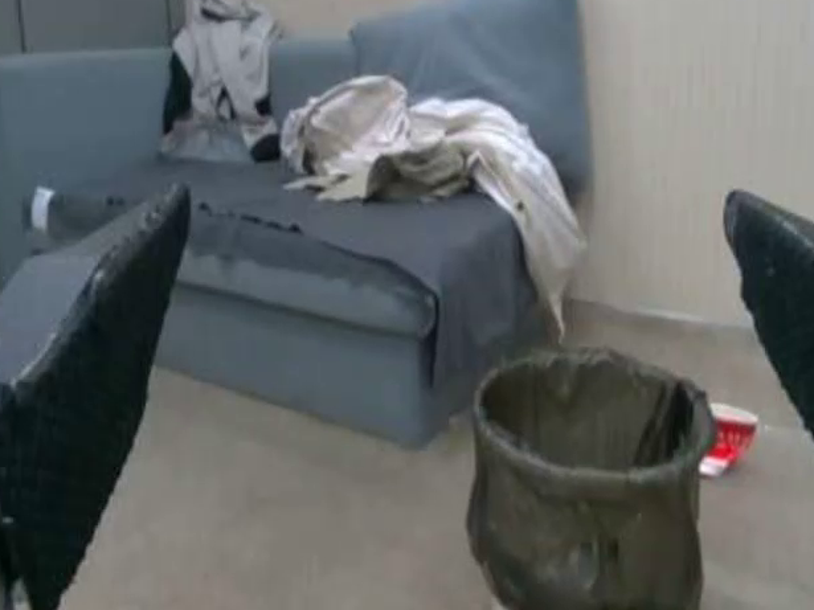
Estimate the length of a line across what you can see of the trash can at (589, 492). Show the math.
Physical span ~ 21.5 cm
Endpoints: (473, 486), (698, 499)
Apparent span = sqrt((698 - 473)**2 + (499 - 486)**2) = 225 px
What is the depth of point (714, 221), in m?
1.552
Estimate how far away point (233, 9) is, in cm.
209.5
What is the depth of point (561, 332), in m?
1.486
